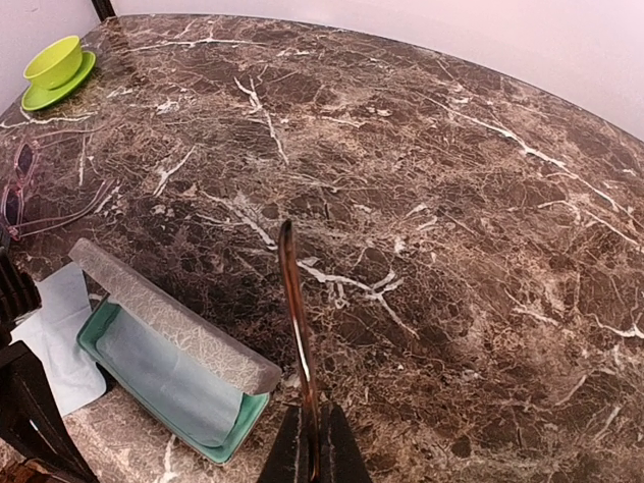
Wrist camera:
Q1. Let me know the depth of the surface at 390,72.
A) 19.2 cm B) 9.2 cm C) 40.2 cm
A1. C

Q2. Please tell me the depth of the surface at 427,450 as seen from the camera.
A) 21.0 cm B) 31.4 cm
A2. A

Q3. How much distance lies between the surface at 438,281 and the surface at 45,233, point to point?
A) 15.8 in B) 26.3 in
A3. A

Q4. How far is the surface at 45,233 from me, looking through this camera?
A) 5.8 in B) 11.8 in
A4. B

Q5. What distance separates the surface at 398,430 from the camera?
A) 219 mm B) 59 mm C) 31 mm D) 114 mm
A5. A

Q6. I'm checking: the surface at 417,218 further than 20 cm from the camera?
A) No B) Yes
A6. B

